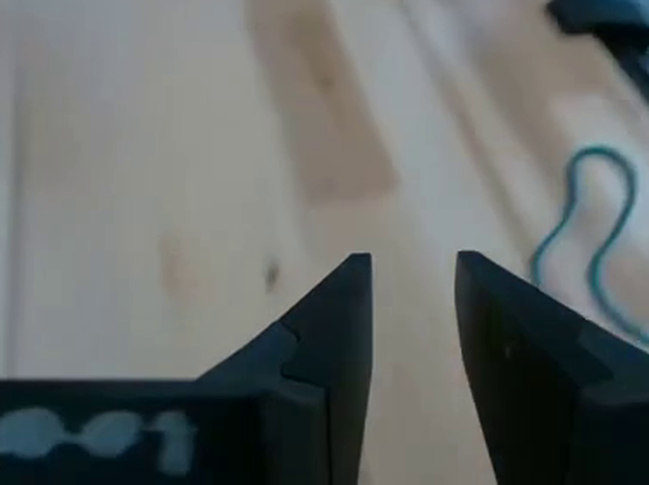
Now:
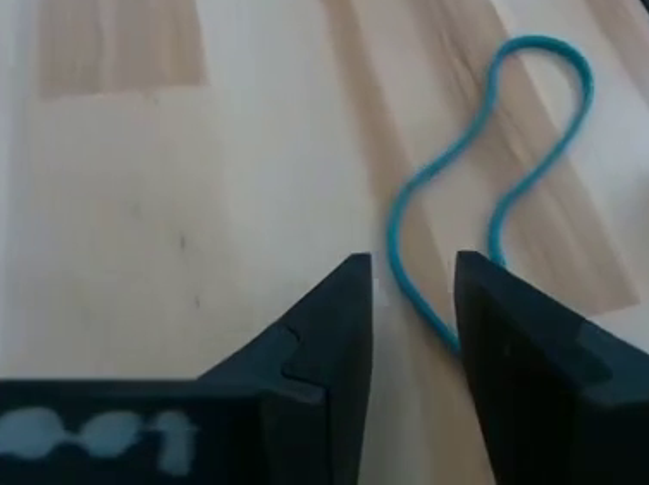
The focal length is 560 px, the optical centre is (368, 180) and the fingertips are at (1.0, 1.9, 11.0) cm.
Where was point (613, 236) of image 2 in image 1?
out of view
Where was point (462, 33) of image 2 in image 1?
[547, 146]
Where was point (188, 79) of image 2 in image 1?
[388, 187]
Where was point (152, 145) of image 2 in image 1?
[379, 233]
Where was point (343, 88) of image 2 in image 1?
[484, 188]
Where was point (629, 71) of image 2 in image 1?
out of view
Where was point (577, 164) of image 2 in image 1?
[633, 230]
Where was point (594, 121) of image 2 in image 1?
[639, 201]
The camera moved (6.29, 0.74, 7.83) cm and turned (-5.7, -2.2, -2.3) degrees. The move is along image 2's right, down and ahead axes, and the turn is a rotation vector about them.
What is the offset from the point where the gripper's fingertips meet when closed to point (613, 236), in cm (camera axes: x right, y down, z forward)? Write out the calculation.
Match in image 1: out of view, so can't triangulate
Depth by eye ≈ 13.9 cm
Right of the camera = (x − centre x) × depth / focal length = (613 − 368) × 13.9 / 560 = 6.1 cm
Down from the camera = (y − centre y) × depth / focal length = (236 − 180) × 13.9 / 560 = 1.4 cm
Offset = (right, down, depth) − fingertips = (6.1, 1.4, 13.9) − (1.0, 1.9, 11.0) = (5.1, -0.5, 2.9) cm
Between the fingers? no
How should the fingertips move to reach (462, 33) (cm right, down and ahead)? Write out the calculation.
Match in image 1: (547, 146)
Lens distortion: small
Corrected for the turn = (547, 146) rotated by (5.7, 2.2, 2.3) degrees = (575, 97)
Disparity in x = 575 − 462 = 113 px
Pixels from centre = 575 − 368 = 207 px
Depth = (focal length × move right − pixels from centre × move ahead) / disparity = (560 × 6.29 − 207 × 7.83) / 113 = (3522.4 − 1620.81) / 113 = 1901.59 / 113 = 16.8 cm
Right of the camera = (x − centre x) × depth / focal length = (462 − 368) × 16.8 / 560 = 2.8 cm
Down from the camera = (y − centre y) × depth / focal length = (33 − 180) × 16.8 / 560 = -4.4 cm
Offset = (right, down, depth) − fingertips = (2.8, -4.4, 16.8) − (1.0, 1.9, 11.0) = (1.8, -6.3, 5.8) cm
Between the fingers? no
